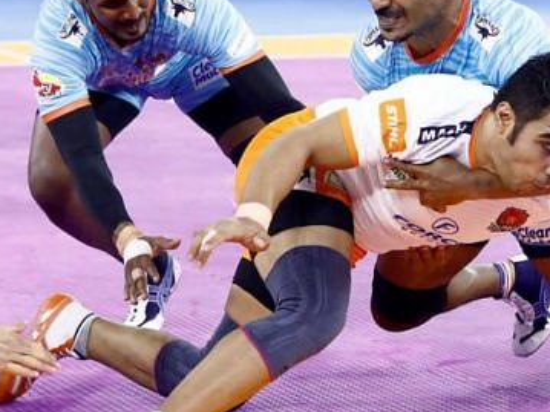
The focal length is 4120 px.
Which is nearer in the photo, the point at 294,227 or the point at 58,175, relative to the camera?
the point at 294,227

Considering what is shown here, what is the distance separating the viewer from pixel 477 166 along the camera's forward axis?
12.4 meters

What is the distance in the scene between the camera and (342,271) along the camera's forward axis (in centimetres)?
1282

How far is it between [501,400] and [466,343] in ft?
5.05

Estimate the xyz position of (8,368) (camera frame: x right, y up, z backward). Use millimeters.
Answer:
(-731, -445, -11302)

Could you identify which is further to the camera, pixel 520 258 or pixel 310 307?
pixel 520 258

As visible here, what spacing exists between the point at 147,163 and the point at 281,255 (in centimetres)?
1024

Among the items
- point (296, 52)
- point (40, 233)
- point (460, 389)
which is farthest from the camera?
point (296, 52)

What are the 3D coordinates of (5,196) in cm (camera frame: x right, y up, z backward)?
(-138, 5, -2110)

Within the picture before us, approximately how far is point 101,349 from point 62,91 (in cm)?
170

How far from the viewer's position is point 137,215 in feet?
67.0

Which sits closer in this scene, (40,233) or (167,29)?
(167,29)

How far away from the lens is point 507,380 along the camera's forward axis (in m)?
14.7

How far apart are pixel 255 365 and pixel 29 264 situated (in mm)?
6221

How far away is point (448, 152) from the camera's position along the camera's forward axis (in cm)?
1246

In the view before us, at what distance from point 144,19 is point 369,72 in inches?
33.5

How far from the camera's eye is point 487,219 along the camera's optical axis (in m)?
12.9

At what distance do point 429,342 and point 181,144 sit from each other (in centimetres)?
869

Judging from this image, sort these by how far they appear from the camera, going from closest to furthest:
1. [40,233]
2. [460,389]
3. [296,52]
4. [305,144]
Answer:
[305,144] < [460,389] < [40,233] < [296,52]

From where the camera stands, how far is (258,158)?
12.2 m

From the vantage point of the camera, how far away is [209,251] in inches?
436

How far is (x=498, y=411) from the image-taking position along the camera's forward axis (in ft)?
45.8

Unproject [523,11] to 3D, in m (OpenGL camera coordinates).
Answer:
(0.87, 0.68, -14.40)
